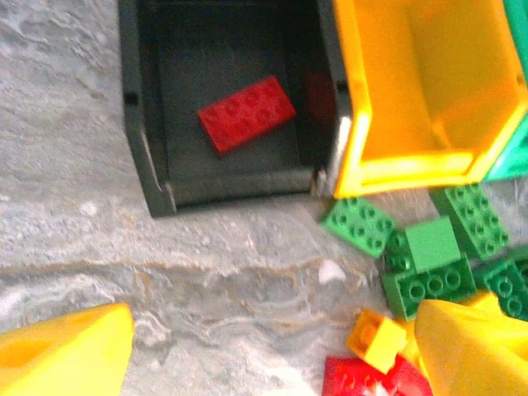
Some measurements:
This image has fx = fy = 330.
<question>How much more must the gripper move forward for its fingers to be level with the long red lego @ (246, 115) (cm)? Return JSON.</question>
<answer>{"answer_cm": 16.3}</answer>
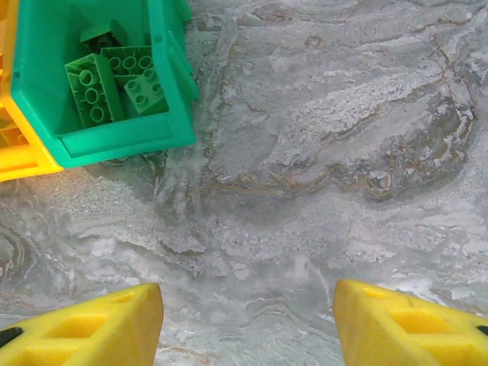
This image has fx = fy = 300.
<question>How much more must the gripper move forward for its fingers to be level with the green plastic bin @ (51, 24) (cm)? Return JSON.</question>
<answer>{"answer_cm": 21.1}</answer>
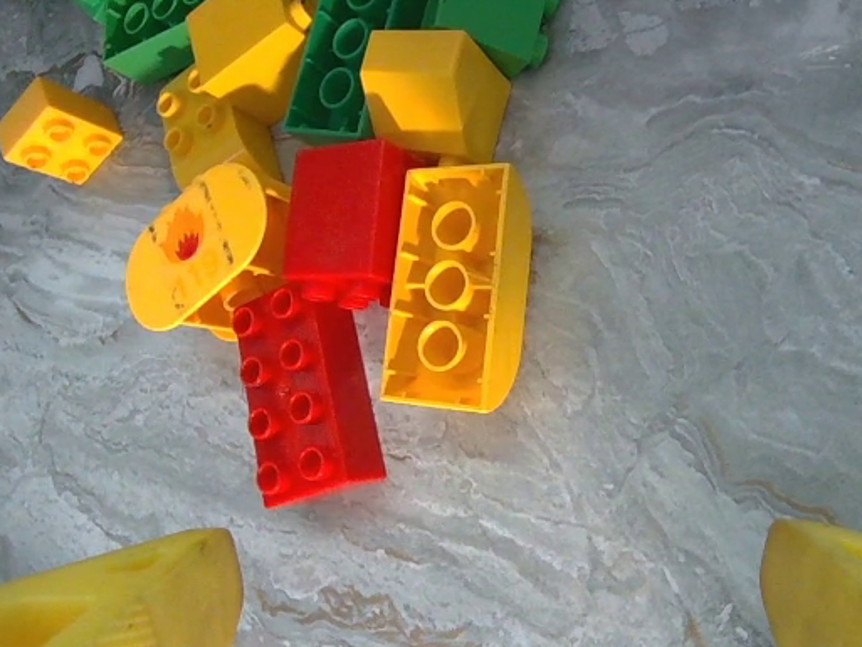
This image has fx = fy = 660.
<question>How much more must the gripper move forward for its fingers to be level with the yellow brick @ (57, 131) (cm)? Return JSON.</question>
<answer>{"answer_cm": 19.7}</answer>
